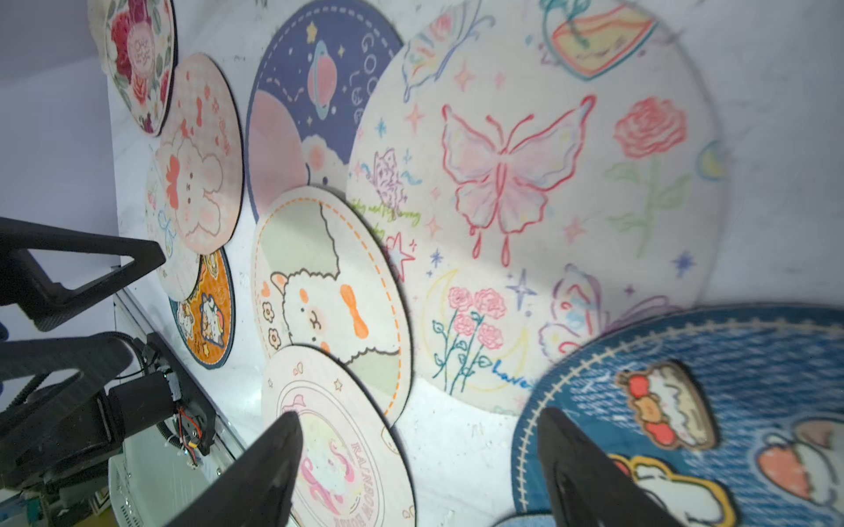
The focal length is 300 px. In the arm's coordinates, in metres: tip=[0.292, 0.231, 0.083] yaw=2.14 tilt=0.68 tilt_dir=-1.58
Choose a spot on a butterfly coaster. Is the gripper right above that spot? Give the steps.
Butterfly coaster: pixel (534, 191)
Spot straight below the gripper: (493, 353)
Gap right in the image ~ 0.017 m
Gap up in the image ~ 0.075 m
Image right, in the arm's axes = (cos(yaw), sin(yaw)) = (cos(2.14), sin(2.14)) = (-0.539, 0.842)
Image up, in the arm's axes = (-sin(yaw), cos(yaw)) = (-0.842, -0.539)
Move = gap right * image right + gap up * image up = 0.017 * (-0.539, 0.842) + 0.075 * (-0.842, -0.539) = (-0.072, -0.026) m
New position = tip + move = (0.292, 0.231) + (-0.072, -0.026) = (0.220, 0.205) m
Distance to move = sqrt((-0.072)**2 + (-0.026)**2) = 0.077 m
Lined up (within 0.02 m)? 0.077 >= 0.02, so no
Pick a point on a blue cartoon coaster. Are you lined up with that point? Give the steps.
Blue cartoon coaster: pixel (704, 396)
Spot straight below the gripper: (493, 353)
Gap right in the image ~ 0.079 m
Gap up in the image ~ 0.003 m
Image right, in the arm's axes = (cos(yaw), sin(yaw)) = (cos(2.14), sin(2.14)) = (-0.539, 0.842)
Image up, in the arm's axes = (-sin(yaw), cos(yaw)) = (-0.842, -0.539)
Move = gap right * image right + gap up * image up = 0.079 * (-0.539, 0.842) + 0.003 * (-0.842, -0.539) = (-0.045, 0.065) m
New position = tip + move = (0.292, 0.231) + (-0.045, 0.065) = (0.247, 0.296) m
Distance to move = sqrt((-0.045)**2 + 0.065**2) = 0.079 m
Lined up (within 0.02 m)? 0.079 >= 0.02, so no
